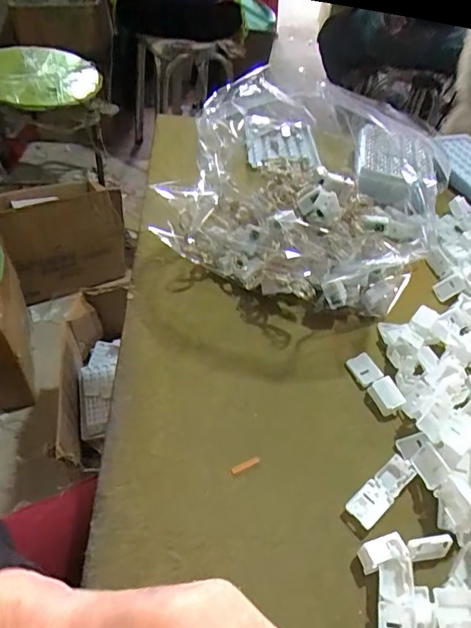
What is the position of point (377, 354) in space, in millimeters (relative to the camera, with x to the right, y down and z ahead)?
(122, 35, 406)

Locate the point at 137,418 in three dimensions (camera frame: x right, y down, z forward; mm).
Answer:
(-69, 74, 334)

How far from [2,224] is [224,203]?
87.8 cm

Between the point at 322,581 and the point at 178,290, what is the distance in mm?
253

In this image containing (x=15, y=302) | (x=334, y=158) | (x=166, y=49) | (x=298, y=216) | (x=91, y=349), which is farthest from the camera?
(x=166, y=49)

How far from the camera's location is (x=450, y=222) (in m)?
0.543

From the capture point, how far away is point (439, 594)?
0.264m

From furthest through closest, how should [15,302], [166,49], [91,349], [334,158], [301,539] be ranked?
[166,49] > [15,302] > [91,349] > [334,158] > [301,539]

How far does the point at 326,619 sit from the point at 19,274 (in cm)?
117.6

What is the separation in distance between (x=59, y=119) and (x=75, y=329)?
0.795m

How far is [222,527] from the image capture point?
28.7 cm

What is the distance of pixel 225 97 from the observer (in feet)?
1.298

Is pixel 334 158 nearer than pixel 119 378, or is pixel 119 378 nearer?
pixel 119 378

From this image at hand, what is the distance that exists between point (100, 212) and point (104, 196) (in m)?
0.050

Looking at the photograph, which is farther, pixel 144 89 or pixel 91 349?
pixel 144 89

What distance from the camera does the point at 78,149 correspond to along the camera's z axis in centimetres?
158.7

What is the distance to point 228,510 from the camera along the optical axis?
0.971 ft

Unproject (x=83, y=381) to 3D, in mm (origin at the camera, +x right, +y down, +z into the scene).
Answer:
(-295, 131, 920)

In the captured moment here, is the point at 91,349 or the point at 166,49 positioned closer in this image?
the point at 91,349

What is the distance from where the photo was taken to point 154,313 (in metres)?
0.406

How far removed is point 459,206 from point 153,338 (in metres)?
0.404

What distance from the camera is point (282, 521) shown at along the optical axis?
294 mm

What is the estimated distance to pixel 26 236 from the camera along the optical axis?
3.867ft
